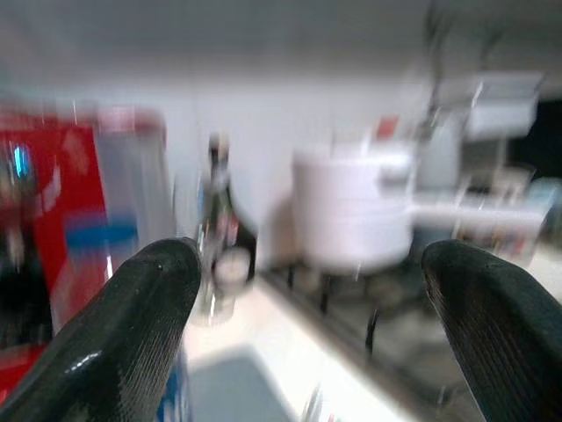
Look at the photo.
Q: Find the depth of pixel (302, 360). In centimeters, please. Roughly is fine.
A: around 42cm
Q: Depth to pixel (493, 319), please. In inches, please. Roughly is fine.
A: around 3in
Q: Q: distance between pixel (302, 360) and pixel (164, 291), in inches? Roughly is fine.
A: around 15in
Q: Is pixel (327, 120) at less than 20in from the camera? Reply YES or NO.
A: NO
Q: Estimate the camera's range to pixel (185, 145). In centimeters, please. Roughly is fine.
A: around 60cm
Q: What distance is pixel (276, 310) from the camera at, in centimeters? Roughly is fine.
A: around 54cm
